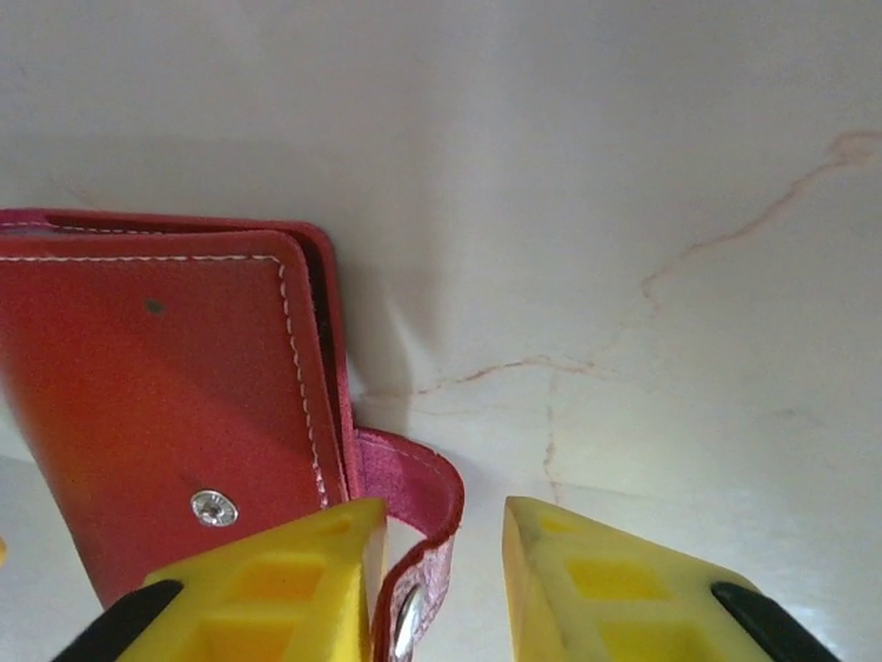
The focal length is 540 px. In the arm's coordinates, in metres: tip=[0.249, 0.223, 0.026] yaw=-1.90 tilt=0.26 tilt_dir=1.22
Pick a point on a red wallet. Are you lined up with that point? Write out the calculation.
Red wallet: pixel (172, 355)
Going straight down, the gripper lands at: (446, 524)
Gap right in the image ~ -0.044 m
Gap up in the image ~ 0.030 m
Image right, in the arm's axes = (cos(yaw), sin(yaw)) = (cos(-1.90), sin(-1.90)) = (-0.323, -0.946)
Image up, in the arm's axes = (-sin(yaw), cos(yaw)) = (0.946, -0.323)
Move = gap right * image right + gap up * image up = -0.044 * (-0.323, -0.946) + 0.030 * (0.946, -0.323) = (0.043, 0.032) m
Target = tip + move = (0.249, 0.223) + (0.043, 0.032) = (0.292, 0.255) m
Length of the move = sqrt(0.043**2 + 0.032**2) = 0.054 m
Lined up (within 0.02 m)? 0.054 >= 0.02, so no
